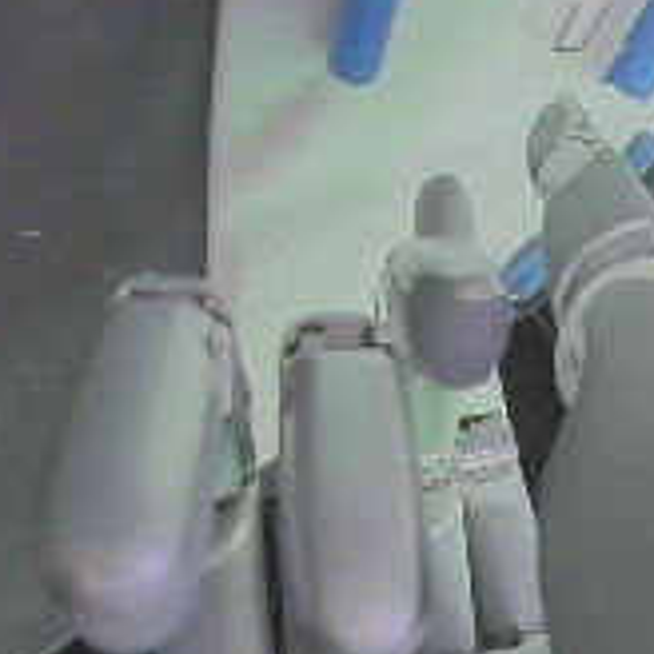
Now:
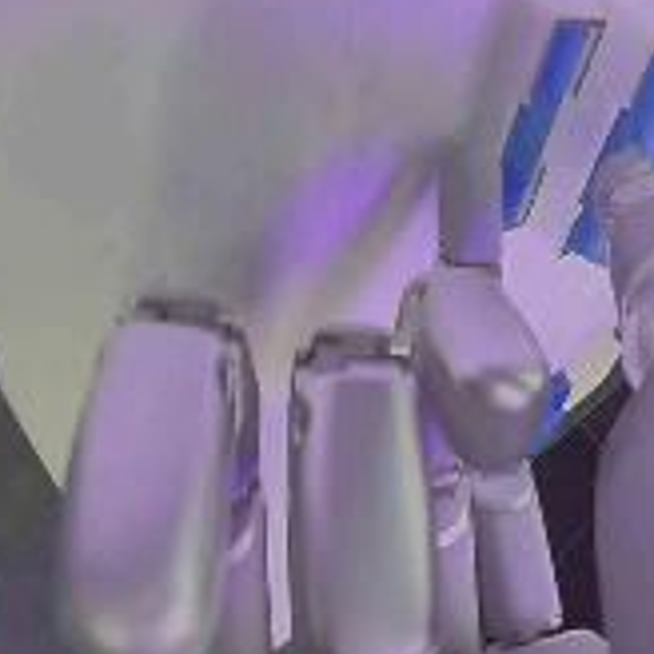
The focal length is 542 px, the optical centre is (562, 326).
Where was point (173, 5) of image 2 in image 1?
out of view
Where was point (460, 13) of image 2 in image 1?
out of view
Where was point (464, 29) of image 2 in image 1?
out of view
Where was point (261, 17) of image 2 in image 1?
out of view
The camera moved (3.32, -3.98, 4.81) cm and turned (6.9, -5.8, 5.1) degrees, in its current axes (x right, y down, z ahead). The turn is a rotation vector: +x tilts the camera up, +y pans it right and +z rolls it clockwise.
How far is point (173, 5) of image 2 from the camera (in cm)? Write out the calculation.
In image 1: out of view, so can't triangulate
Depth by eye ≈ 6.0 cm
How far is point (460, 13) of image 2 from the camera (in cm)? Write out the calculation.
In image 1: out of view, so can't triangulate
Depth by eye ≈ 10.3 cm
